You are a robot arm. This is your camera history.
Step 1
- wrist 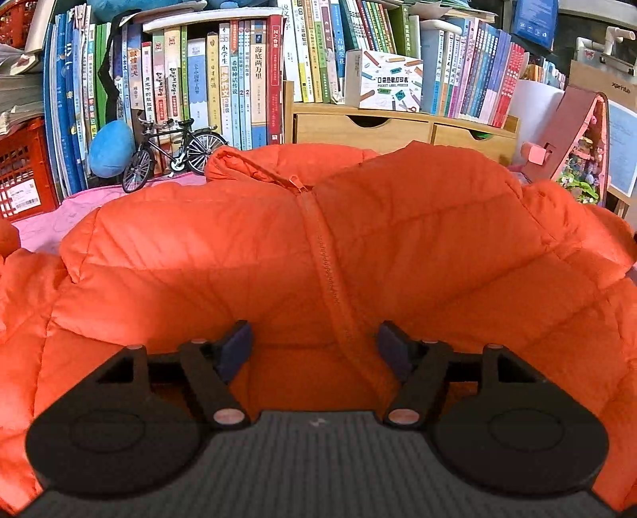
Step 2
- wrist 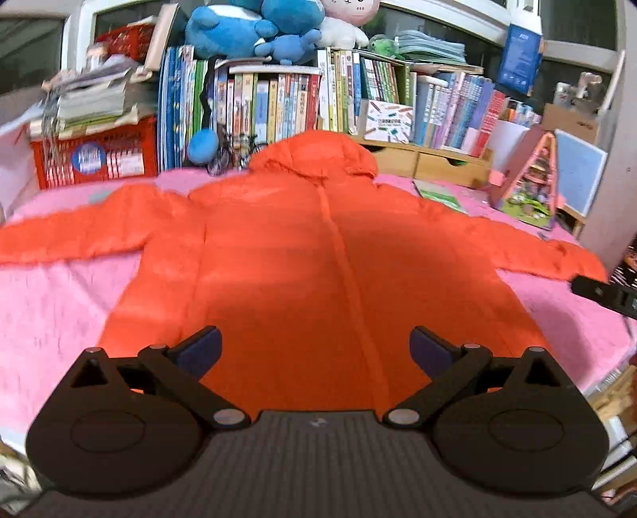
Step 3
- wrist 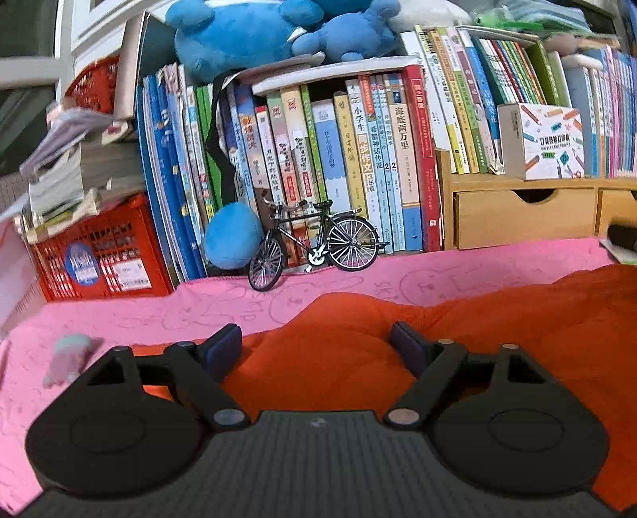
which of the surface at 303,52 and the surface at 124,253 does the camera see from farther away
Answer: The surface at 124,253
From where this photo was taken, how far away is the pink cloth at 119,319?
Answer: 31.4 centimeters
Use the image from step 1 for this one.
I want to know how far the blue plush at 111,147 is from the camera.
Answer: 29.3 centimeters
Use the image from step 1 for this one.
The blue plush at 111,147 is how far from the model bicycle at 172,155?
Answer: 9.5 centimeters
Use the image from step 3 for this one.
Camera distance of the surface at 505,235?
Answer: 30.5 centimeters
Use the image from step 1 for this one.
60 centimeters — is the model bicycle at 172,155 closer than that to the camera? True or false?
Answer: True
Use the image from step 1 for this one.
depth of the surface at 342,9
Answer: 35.6 centimeters
